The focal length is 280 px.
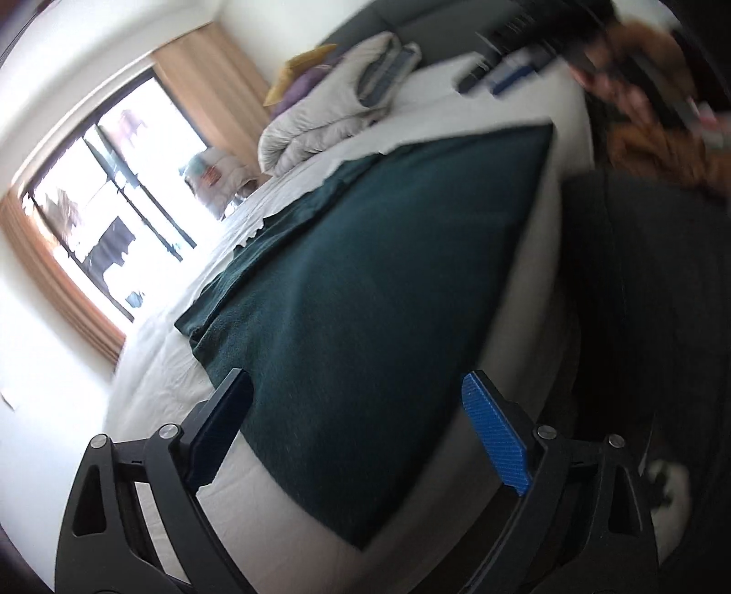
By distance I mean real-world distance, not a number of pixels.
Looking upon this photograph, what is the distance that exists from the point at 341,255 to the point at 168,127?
3.249m

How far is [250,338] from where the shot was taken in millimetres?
266

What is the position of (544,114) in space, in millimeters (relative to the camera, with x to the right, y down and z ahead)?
(320, -313, 330)

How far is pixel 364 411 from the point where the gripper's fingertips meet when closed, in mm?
33

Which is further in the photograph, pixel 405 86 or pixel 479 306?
pixel 405 86

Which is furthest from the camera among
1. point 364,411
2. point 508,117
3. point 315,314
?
point 508,117

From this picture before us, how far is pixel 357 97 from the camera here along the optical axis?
1.000 m

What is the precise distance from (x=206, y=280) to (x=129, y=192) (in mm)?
2509

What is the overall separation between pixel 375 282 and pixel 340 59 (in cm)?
180.2

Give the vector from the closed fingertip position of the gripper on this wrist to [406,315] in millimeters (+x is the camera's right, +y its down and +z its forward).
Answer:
(31, -23, 51)

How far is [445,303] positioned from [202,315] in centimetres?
39.4

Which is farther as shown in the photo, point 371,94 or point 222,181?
point 222,181

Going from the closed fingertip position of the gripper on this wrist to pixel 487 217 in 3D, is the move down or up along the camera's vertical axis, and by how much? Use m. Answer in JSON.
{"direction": "up", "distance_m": 0.099}

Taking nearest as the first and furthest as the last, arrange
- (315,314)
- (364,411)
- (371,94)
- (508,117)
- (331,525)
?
(331,525) → (364,411) → (315,314) → (508,117) → (371,94)

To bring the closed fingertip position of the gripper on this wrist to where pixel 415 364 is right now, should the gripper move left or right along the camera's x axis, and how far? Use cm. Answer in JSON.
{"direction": "right", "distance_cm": 3.2}

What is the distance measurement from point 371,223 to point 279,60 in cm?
306.3

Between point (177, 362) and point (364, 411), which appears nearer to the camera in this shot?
point (364, 411)

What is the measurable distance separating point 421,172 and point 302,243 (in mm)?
186

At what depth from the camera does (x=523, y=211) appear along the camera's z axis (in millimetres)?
187

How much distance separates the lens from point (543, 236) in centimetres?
17.7

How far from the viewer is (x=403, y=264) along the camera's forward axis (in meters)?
0.221

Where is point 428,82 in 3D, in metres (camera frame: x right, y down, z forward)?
(0.326, -0.998, 1.008)

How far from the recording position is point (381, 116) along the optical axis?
1.108 m

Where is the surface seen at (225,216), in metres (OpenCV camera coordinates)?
(-1.213, -0.725, 2.296)

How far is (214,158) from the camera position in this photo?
206.9 cm

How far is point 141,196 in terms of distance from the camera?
201.8 centimetres

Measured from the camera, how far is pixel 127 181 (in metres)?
1.890
